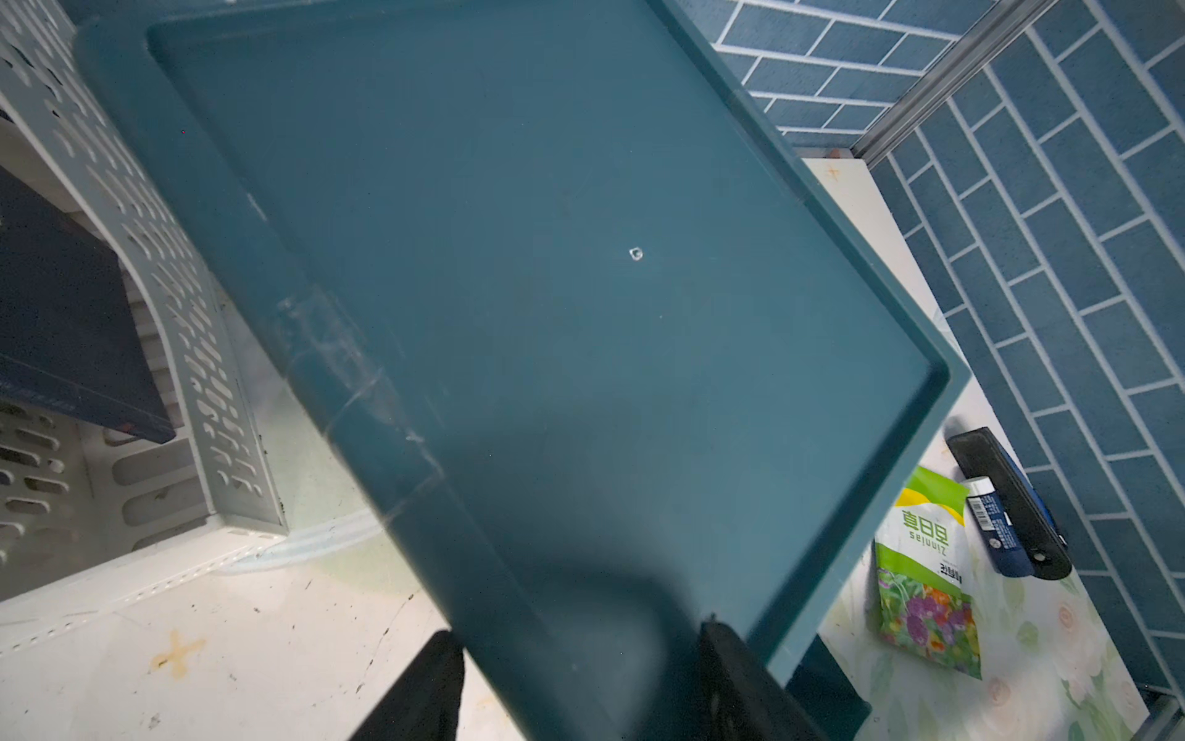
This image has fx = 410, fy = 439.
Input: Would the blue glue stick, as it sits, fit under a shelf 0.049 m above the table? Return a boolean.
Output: true
